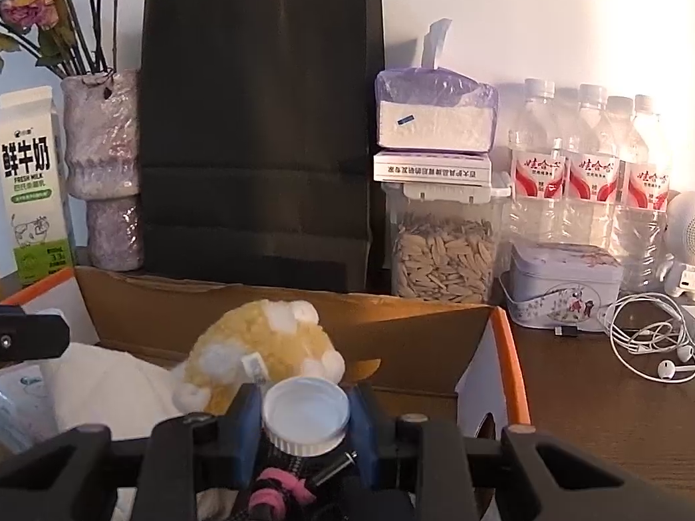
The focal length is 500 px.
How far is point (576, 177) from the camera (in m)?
0.446
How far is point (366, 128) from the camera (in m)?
0.426
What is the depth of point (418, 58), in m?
0.498
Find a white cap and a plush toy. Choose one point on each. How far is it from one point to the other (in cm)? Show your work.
White cap: pixel (535, 86), depth ~ 44.0 cm
Plush toy: pixel (265, 344), depth ~ 19.8 cm
Gap across the image ~ 33.6 cm
Depth gap = 44.0 - 19.8 = 24.2 cm
Distance = sqrt(gap across the image**2 + depth gap**2) = sqrt(33.6**2 + 24.2**2) = 41.4 cm
